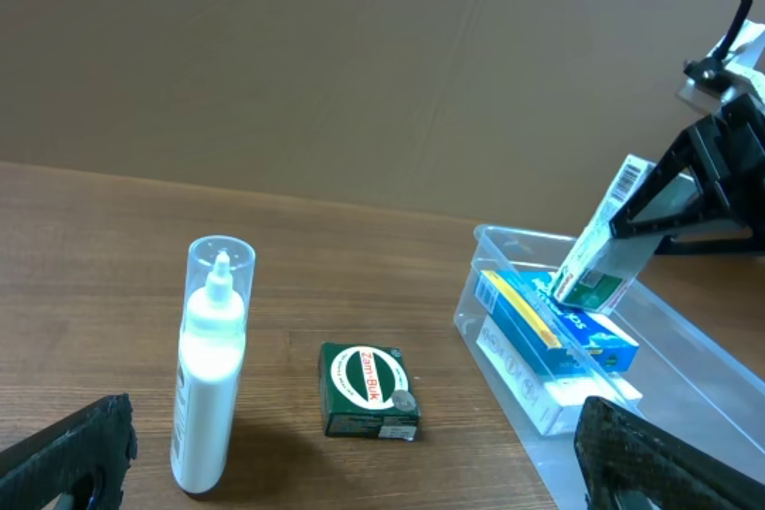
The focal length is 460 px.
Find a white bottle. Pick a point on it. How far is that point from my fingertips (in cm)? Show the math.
Where the fingertips would meet: pixel (353, 418), depth ≈ 9.5 cm
White bottle: pixel (208, 361), depth ≈ 20.5 cm
Ahead = object depth - fingertip depth = 20.5 - 9.5 = 11.0 cm
Right of the fingertips ≈ -6.6 cm
Down from the fingertips ≈ 1.3 cm
Total distance = √(ahead² + right² + down²) = √(11.0² + (-6.6)² + 1.3²) = 12.9 cm
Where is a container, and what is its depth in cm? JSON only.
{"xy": [738, 411], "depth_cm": 30.3}
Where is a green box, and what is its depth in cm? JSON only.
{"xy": [369, 390], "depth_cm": 31.1}
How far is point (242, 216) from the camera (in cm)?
53.8
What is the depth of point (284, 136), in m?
0.569
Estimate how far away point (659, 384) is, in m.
0.357
